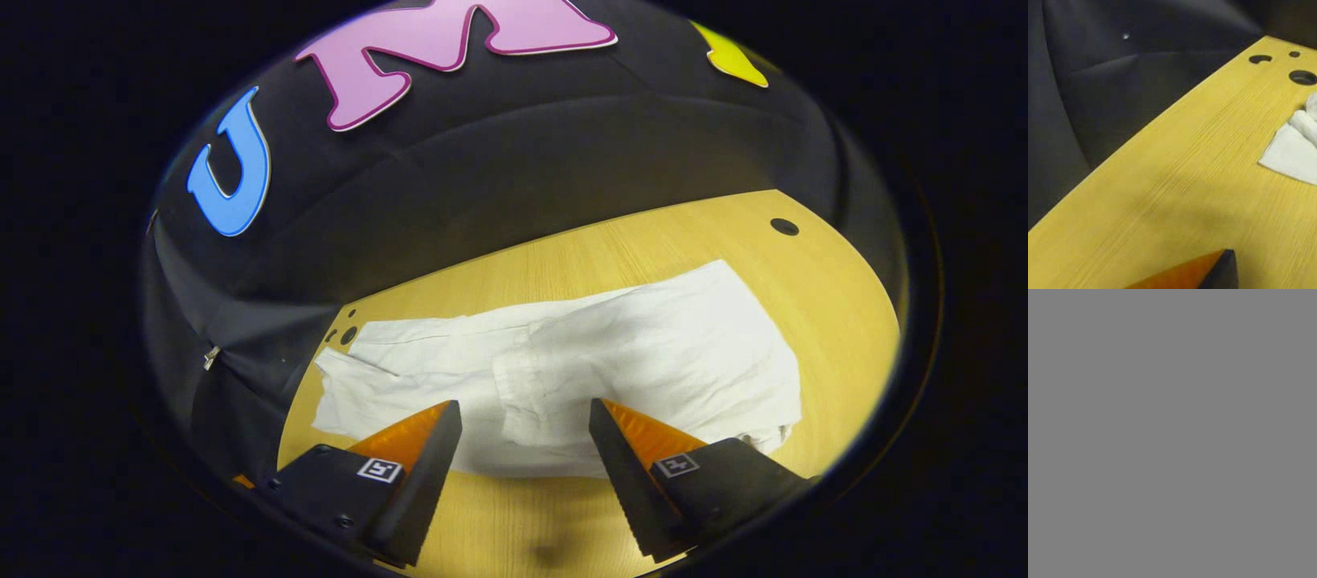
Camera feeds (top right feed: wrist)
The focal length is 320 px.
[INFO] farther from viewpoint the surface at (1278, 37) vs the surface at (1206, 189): The surface at (1278, 37).
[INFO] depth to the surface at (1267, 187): 35.1 cm.
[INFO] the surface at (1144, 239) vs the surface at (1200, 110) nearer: The surface at (1144, 239).
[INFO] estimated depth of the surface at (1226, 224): 32.1 cm.
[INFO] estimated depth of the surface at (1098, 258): 30.7 cm.
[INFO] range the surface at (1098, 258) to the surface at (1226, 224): 14.6 cm.
